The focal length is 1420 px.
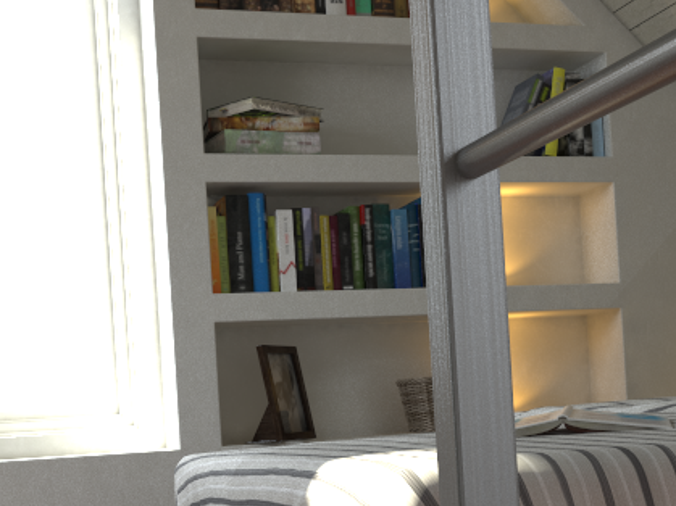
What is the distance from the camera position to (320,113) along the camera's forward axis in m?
3.49

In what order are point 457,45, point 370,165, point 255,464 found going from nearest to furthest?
point 457,45, point 255,464, point 370,165

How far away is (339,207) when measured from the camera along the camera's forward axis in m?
3.62

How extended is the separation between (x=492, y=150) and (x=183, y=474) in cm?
210

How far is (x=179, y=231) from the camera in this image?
10.8ft

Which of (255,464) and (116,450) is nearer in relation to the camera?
(255,464)

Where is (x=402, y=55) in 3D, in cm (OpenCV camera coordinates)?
(16, -49, 360)

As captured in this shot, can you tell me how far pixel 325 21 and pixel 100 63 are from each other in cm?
57

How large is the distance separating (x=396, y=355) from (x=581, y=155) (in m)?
0.70

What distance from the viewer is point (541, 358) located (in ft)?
12.2

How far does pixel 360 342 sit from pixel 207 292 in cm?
48

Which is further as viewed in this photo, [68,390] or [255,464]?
[68,390]

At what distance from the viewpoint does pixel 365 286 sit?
11.3 ft

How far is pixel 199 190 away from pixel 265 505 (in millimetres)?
1460

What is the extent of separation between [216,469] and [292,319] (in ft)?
3.30

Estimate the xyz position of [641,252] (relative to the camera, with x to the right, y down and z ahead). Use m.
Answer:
(0.78, 0.00, 3.60)

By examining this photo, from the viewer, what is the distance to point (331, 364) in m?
3.56

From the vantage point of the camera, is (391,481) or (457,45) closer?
(457,45)

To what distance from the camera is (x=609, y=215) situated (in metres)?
3.63

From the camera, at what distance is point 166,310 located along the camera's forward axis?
3326mm

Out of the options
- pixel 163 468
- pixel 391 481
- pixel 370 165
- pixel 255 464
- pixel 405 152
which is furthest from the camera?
pixel 405 152

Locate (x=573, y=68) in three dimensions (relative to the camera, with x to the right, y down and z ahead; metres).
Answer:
(0.63, -0.49, 3.80)

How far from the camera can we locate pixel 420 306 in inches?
135
